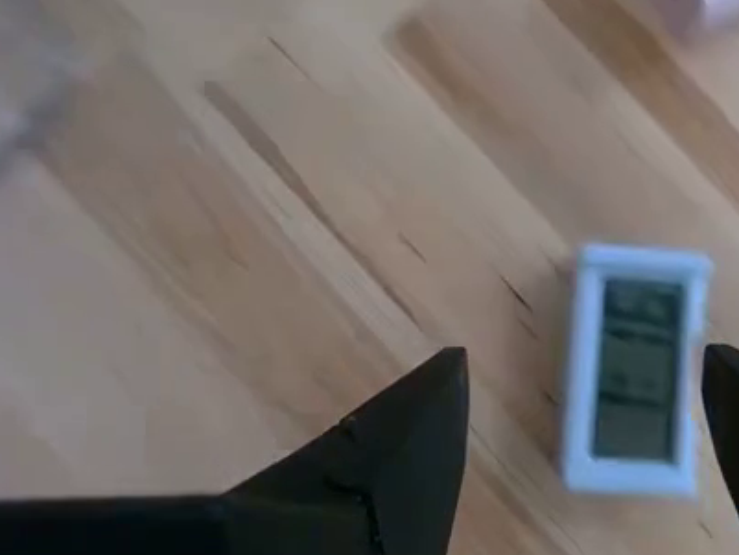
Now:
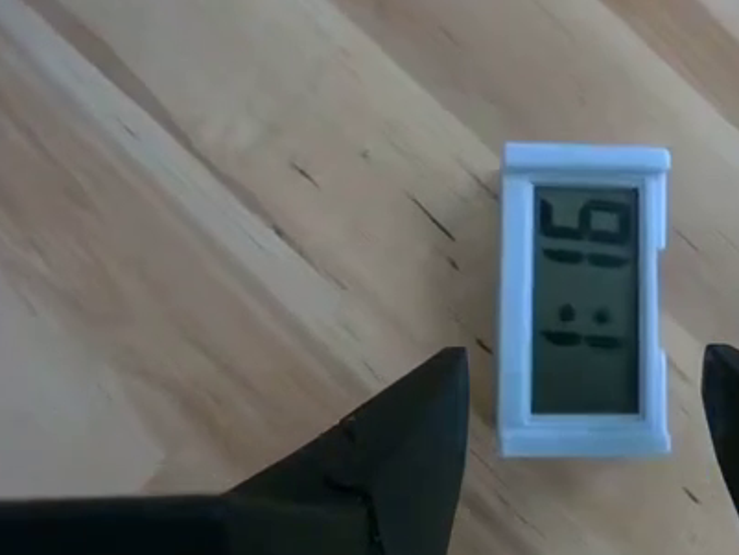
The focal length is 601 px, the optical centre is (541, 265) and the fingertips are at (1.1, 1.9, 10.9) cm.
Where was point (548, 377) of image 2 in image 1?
[604, 428]
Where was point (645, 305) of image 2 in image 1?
[681, 376]
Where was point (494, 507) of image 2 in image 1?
[549, 530]
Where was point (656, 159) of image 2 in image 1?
[701, 264]
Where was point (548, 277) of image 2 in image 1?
[609, 349]
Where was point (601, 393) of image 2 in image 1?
[643, 443]
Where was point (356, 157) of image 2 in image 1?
[457, 239]
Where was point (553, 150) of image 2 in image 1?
[622, 252]
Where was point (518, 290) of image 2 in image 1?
[585, 358]
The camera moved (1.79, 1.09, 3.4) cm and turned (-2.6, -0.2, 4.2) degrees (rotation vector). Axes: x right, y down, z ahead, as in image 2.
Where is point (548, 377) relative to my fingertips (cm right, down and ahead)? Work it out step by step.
Match in image 1: (604, 428)
Lens distortion: small
Corrected for the turn = (604, 428) rotated by (2.6, 0.2, -4.2) degrees = (616, 394)
Parallax in x = 616 - 548 = 68 px
Pixels from centre = 616 - 541 = 75 px
Depth = (focal length * move right - pixels from centre * move ahead) / parallax = (601 * 1.79 - 75 * 3.4) / 68 = (1075.79 - 255) / 68 = 820.79 / 68 = 12.1 cm
Right of the camera = (x - centre x) * depth / focal length = (548 - 541) * 12.1 / 601 = 0.1 cm
Down from the camera = (y - centre y) * depth / focal length = (377 - 265) * 12.1 / 601 = 2.3 cm
From the fingertips = (right, down, depth) - fingertips = (0.1, 2.3, 12.1) - (1.1, 1.9, 10.9) = (-1.0, 0.4, 1.2) cm
Would the fingertips close on that exact spot? maybe
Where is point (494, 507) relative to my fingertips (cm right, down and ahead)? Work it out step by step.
Match in image 1: (549, 530)
Lens distortion: small
Corrected for the turn = (549, 530) rotated by (2.6, 0.2, -4.2) degrees = (569, 497)
Parallax in x = 569 - 494 = 75 px
Pixels from centre = 569 - 541 = 28 px
Depth = (focal length * move right - pixels from centre * move ahead) / parallax = (601 * 1.79 - 28 * 3.4) / 75 = (1075.79 - 95.2) / 75 = 980.59 / 75 = 13.1 cm
Right of the camera = (x - centre x) * depth / focal length = (494 - 541) * 13.1 / 601 = -1.0 cm
Down from the camera = (y - centre y) * depth / focal length = (507 - 265) * 13.1 / 601 = 5.3 cm
From the fingertips = (right, down, depth) - fingertips = (-1.0, 5.3, 13.1) - (1.1, 1.9, 10.9) = (-2.1, 3.4, 2.2) cm
Would the fingertips close on that exact spot? no
